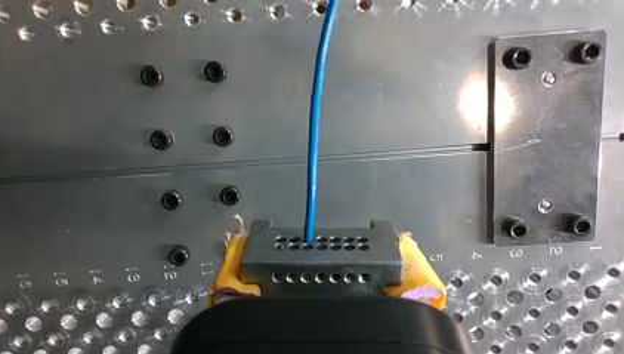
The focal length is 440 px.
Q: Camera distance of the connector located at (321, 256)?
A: Estimated at 11.2 cm.
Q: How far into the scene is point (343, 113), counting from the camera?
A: 21.7 cm from the camera.
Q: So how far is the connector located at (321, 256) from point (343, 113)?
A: The distance is about 11.8 cm.
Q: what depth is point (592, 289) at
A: About 23.0 cm.
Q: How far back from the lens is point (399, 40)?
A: Looks like 21.0 cm.
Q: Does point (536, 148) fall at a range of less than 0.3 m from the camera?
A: Yes.
